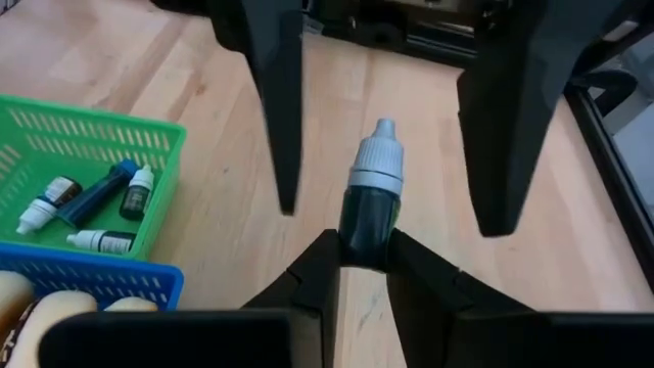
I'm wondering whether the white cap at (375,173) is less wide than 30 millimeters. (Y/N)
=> Y
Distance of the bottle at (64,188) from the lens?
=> 0.250 meters
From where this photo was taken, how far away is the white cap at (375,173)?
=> 0.099 meters
